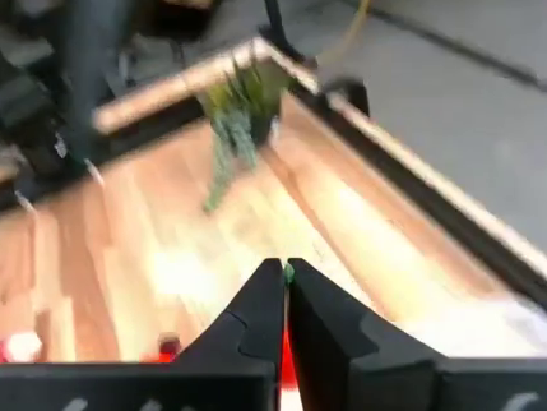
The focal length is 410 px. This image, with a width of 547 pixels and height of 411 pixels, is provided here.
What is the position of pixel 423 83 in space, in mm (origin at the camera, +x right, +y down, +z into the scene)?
(767, -625, 2169)

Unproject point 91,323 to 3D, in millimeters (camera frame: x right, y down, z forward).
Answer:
(-189, 122, 416)

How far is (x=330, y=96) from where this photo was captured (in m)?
0.574

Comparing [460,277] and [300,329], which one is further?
[460,277]

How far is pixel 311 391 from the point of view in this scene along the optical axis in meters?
0.079

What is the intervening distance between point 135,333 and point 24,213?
31.6cm

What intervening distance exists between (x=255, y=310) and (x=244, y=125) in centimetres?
44.7

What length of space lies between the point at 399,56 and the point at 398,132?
707 mm

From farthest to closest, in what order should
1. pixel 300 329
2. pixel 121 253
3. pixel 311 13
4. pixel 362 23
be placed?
pixel 311 13
pixel 362 23
pixel 121 253
pixel 300 329

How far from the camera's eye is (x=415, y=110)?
2.031m

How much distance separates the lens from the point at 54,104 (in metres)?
0.518

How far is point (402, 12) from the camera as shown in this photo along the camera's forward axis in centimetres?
281.2

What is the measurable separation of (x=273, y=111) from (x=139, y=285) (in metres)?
0.263

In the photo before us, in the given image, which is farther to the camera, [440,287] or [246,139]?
[246,139]

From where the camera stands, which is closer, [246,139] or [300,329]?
[300,329]

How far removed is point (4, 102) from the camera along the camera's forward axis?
0.485 m

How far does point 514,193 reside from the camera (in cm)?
155.1

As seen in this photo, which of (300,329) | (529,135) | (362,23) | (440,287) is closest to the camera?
(300,329)

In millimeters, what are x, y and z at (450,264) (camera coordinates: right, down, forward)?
(156, 53, 377)

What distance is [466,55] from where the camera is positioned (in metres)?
2.259

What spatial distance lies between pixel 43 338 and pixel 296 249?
10.91 inches

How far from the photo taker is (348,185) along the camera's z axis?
1.553 ft

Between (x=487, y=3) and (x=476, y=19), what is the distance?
220 millimetres
